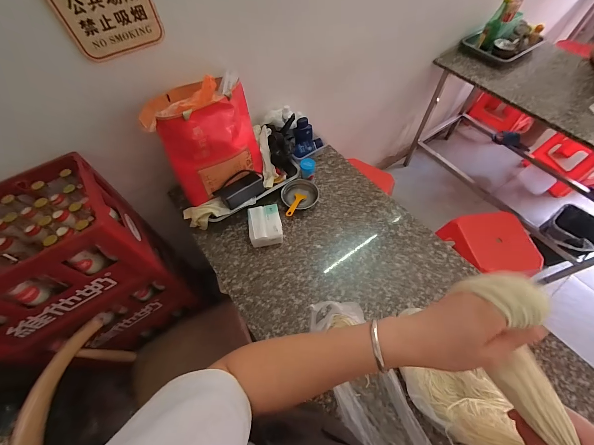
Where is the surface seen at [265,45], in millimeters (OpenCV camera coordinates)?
(-113, -635, 941)

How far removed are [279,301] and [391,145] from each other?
4.731 ft

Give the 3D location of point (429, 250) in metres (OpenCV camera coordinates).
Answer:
(0.397, 0.086, 0.786)

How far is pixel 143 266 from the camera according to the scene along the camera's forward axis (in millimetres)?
666

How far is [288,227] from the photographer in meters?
0.818

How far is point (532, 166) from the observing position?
1.772 metres

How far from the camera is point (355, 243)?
30.48 inches

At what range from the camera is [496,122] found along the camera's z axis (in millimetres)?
2022

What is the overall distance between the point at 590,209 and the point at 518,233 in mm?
942

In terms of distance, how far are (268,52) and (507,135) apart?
1675 mm

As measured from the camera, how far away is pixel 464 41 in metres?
1.329

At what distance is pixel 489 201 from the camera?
1.589 meters

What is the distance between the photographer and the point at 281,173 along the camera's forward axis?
88.9 cm

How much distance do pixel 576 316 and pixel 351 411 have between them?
1502 millimetres

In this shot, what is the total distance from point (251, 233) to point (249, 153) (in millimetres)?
237

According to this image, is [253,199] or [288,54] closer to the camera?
[253,199]

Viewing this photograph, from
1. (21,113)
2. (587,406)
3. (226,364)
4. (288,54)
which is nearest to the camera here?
(226,364)

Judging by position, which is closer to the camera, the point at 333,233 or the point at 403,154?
the point at 333,233

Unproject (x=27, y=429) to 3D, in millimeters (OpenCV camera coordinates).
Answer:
(-611, 469, 592)

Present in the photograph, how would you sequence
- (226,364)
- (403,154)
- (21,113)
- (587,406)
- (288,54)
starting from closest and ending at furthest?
(226,364), (587,406), (21,113), (288,54), (403,154)

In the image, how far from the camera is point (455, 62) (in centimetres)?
130.4

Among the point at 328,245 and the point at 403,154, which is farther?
the point at 403,154

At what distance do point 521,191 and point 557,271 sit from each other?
57.9cm
